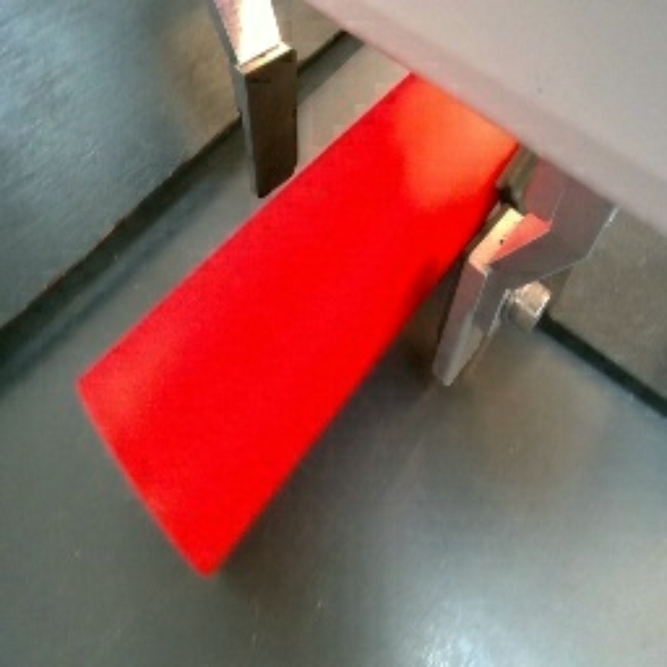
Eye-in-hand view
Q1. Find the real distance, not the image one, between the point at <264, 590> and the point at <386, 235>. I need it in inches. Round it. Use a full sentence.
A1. The direct distance between the point at <264, 590> and the point at <386, 235> works out to 3 in.

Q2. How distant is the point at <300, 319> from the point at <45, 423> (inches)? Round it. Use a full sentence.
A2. The distance separating the point at <45, 423> and the point at <300, 319> is roughly 4 in.

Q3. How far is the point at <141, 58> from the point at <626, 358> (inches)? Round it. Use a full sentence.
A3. The point at <141, 58> and the point at <626, 358> sit about 8 in from each other.

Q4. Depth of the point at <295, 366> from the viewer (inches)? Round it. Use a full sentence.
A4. Measured from the camera, the point at <295, 366> is 4 in away.

